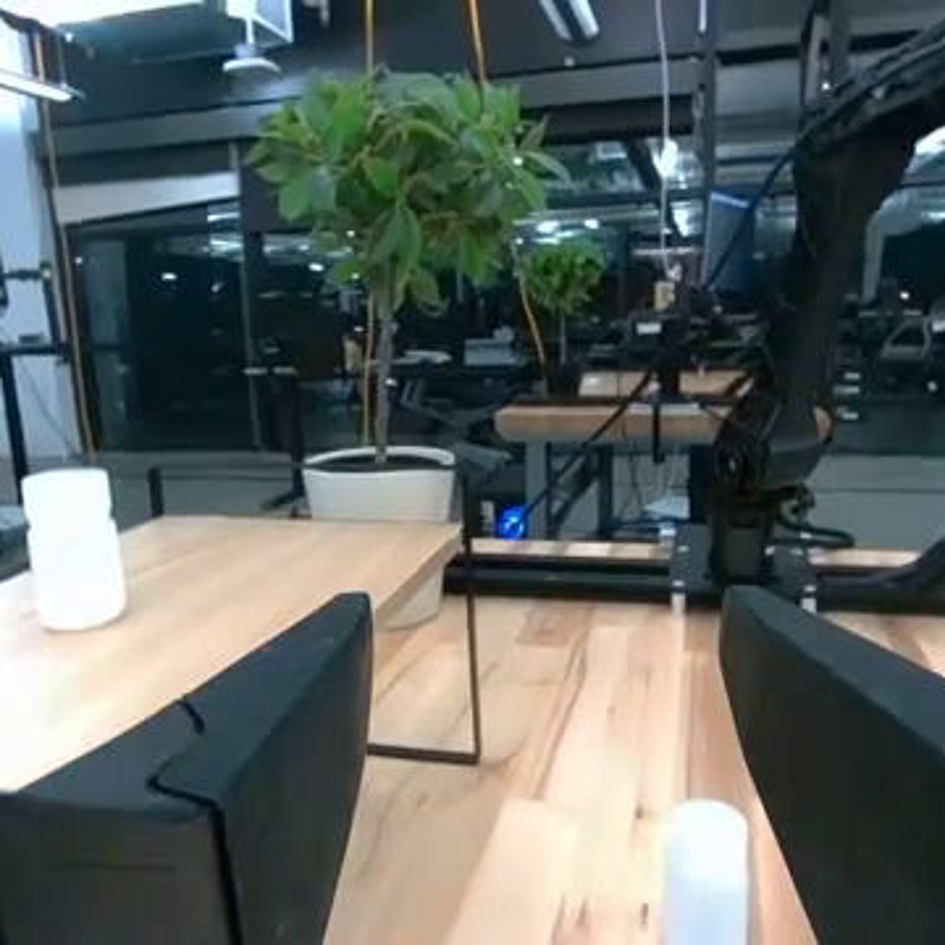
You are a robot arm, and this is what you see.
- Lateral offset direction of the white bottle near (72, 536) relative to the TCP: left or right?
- My answer: left.
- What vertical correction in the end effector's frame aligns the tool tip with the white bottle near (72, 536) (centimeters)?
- It's 8 cm down in the gripper's frame.
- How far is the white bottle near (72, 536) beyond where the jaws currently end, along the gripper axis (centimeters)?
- The white bottle near (72, 536) is 21 cm ahead.
